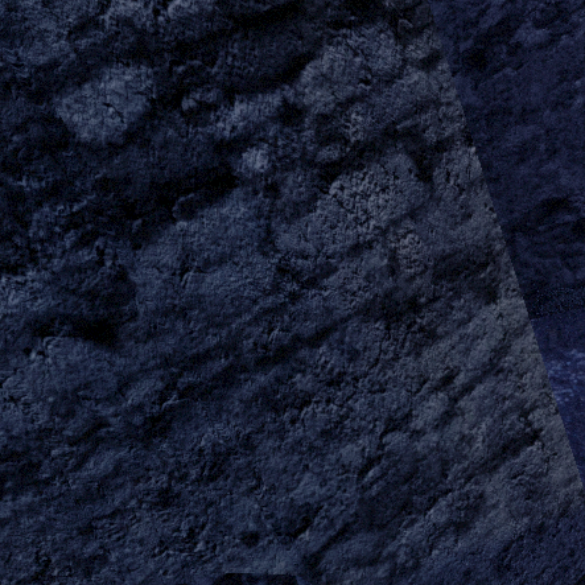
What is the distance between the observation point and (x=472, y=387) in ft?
4.95

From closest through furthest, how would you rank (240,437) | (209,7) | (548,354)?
(209,7) < (240,437) < (548,354)

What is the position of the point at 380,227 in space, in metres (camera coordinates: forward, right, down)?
(1.28, 0.28, -0.20)

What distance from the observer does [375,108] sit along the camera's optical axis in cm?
120

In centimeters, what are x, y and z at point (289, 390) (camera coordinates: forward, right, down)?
(130, 0, 30)

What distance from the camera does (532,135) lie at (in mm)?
3787

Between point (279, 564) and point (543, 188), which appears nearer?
point (279, 564)

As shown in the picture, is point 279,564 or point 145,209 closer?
point 145,209

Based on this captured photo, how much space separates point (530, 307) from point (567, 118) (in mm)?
2032

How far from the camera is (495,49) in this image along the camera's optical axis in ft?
11.8

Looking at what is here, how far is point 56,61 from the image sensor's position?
980 millimetres

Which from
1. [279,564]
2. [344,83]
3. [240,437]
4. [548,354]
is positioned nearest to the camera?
[344,83]

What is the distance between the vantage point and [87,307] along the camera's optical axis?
3.60 feet

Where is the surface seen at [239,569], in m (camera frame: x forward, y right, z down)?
(1.37, -0.16, 0.88)

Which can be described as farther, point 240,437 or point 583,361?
point 583,361

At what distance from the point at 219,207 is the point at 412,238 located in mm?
601

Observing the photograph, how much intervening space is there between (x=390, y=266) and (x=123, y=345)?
788mm

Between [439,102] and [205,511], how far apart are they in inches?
55.9

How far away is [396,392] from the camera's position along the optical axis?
4.64ft

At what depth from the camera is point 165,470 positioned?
1.24m

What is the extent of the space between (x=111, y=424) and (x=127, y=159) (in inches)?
26.6

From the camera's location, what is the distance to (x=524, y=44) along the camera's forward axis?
3.51 m

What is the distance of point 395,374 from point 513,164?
351 cm
